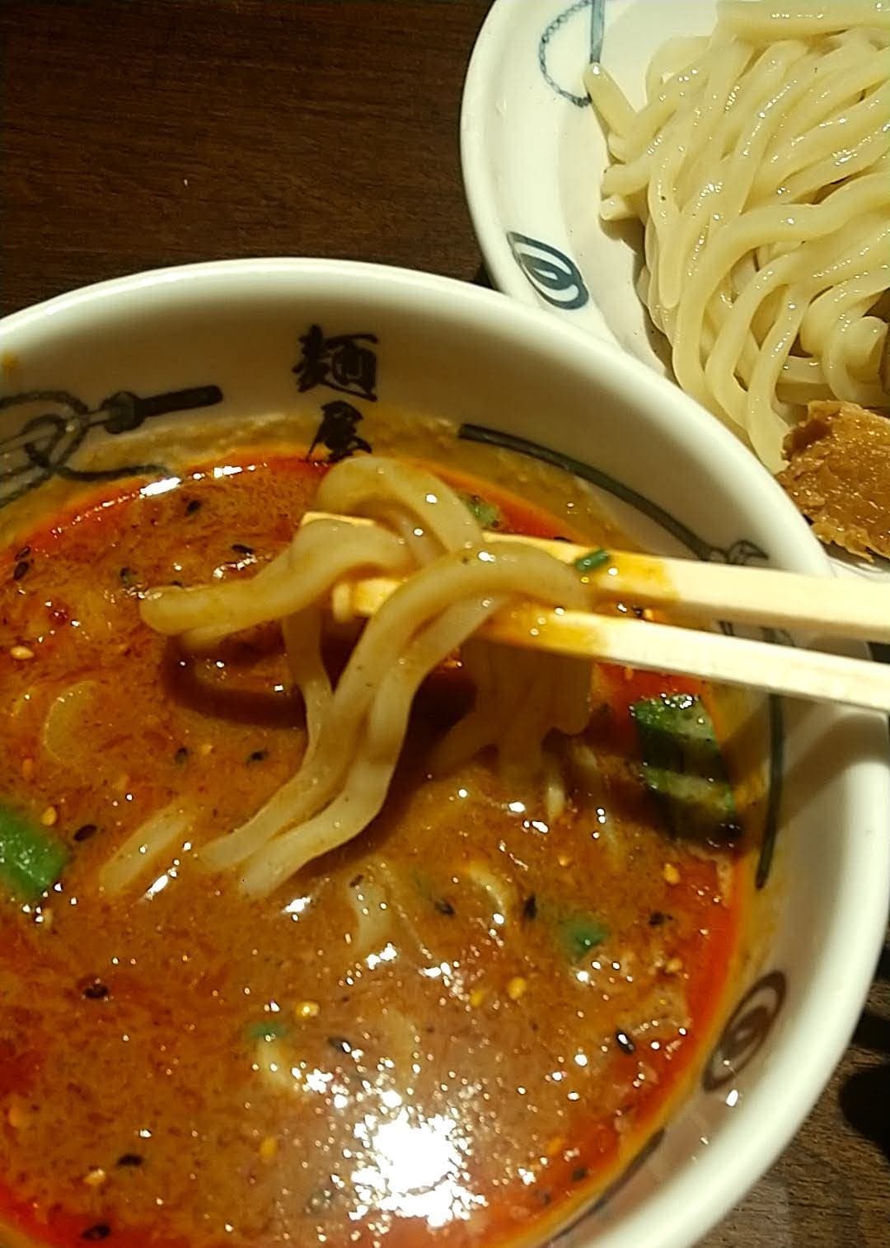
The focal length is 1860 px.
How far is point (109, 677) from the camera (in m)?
0.32
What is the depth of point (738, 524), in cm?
28.9
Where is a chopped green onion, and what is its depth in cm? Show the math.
Location: (686, 766)
Edge pixels: (658, 698), (717, 841)
Apparent span = sqrt((717 - 658)^2 + (841 - 698)^2) = 155 px
Real span: about 2.6 cm
Distance from the camera = focal length * real span / apparent span = 1860 * 2.6 / 155 = 31.2 cm
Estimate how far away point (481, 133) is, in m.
0.41
